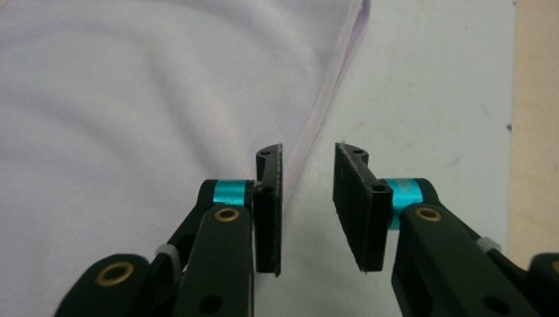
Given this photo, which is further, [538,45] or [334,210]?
[538,45]

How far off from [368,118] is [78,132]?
183 millimetres

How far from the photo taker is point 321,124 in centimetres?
16.3

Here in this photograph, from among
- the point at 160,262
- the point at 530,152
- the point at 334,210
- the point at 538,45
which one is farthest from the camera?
the point at 538,45

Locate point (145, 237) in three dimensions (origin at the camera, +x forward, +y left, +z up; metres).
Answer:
(0.137, 0.064, -0.038)

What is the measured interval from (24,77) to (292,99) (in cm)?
22.7

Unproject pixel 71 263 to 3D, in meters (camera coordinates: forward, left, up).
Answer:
(0.134, 0.098, -0.050)

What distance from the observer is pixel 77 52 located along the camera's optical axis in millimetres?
246

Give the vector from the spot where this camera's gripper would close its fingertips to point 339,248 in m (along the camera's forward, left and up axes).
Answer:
(0.010, -0.017, -0.032)

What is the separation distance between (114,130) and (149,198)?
0.064 m

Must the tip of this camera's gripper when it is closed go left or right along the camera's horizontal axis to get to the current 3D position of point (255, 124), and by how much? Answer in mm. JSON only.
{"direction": "left", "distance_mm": 23}

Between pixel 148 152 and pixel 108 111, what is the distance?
2.17 inches

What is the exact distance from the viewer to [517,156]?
0.155 metres

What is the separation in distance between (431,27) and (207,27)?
17.4 cm

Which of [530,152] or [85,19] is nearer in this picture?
[530,152]

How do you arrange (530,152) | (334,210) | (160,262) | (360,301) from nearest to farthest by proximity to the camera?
(160,262) → (360,301) → (334,210) → (530,152)

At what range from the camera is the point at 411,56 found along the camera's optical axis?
0.188m

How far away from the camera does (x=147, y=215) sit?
144 millimetres

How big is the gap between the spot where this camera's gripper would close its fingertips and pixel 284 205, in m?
0.030

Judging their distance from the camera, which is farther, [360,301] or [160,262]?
[360,301]

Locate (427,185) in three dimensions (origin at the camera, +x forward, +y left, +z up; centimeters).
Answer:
(8.0, -4.1, -0.8)

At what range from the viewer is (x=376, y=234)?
2.92 inches

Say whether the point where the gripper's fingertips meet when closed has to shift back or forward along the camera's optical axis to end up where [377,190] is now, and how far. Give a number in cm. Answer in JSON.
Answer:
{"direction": "back", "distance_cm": 3.8}

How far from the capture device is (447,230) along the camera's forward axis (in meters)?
0.062

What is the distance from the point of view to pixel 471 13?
0.677 feet

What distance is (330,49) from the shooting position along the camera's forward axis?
202 millimetres

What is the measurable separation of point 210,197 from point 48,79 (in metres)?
0.234
